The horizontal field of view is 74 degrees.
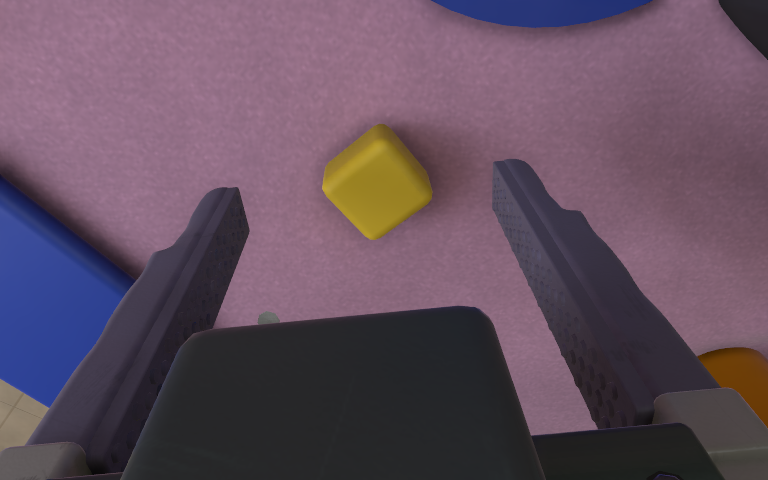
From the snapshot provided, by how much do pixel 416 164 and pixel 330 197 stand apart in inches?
1.47

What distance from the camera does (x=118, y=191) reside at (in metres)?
0.222

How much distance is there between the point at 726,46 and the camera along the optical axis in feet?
0.647

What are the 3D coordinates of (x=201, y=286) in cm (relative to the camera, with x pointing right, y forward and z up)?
(-4.4, 12.5, -1.1)

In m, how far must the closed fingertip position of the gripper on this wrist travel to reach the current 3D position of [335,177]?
0.033

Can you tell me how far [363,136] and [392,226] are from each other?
3.8 centimetres

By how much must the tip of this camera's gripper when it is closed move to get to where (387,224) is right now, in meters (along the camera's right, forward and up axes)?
(0.007, 0.037, -0.008)

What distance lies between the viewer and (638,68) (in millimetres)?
204

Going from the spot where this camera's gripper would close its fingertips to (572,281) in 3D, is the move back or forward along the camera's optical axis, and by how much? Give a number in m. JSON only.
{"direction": "back", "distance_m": 0.063}

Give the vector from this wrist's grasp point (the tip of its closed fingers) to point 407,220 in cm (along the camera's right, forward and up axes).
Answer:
(1.6, 6.7, -0.5)

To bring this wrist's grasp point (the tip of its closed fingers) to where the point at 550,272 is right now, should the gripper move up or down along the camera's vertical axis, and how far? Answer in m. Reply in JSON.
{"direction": "down", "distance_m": 0.021}

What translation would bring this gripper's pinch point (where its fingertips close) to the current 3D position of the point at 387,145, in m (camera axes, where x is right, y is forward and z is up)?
(0.007, 0.022, 0.021)

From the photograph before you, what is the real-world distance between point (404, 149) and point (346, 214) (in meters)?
0.035

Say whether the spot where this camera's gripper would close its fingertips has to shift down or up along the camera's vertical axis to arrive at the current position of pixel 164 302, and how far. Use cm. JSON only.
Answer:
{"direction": "down", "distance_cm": 2.8}

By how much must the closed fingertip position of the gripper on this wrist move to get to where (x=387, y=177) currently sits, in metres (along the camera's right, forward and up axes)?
(0.007, 0.027, 0.010)

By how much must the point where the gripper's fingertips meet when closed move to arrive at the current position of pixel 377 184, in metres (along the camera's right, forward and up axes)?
(0.003, 0.028, 0.007)

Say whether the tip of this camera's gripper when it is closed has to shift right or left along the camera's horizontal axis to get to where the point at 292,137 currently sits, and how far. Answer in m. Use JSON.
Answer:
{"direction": "left", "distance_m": 0.033}

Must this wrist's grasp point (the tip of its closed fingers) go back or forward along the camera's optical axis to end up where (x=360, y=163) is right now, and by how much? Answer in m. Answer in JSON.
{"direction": "forward", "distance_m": 0.024}

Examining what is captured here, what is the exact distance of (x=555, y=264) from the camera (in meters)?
0.111

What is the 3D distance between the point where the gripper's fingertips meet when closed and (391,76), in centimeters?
6.1
